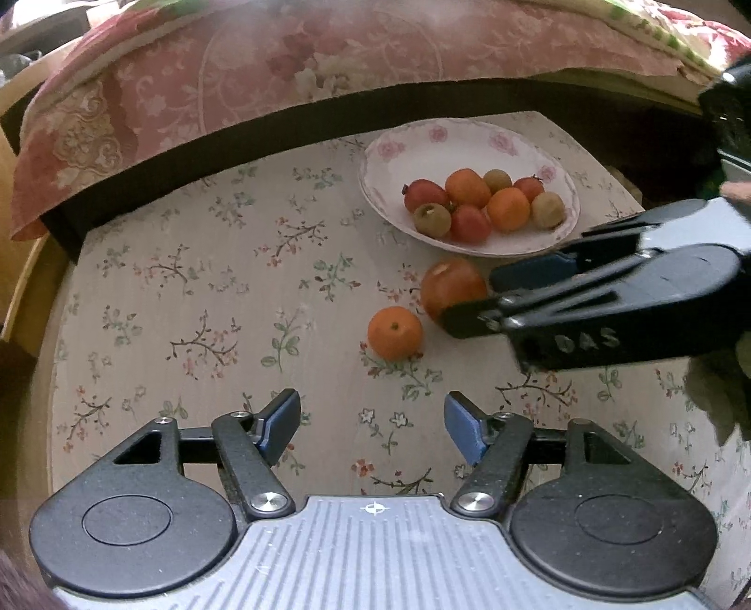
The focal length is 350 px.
Quick check: width of the orange near (394, 329)? A rough figure will do.
3cm
The white flowered plate is how far from the camera? A rough figure will do.
31cm
How far apart are the white flowered plate near (428, 149) and the pale floral cloth near (243, 286) in real space, point to point? A rough figure will do.
21cm
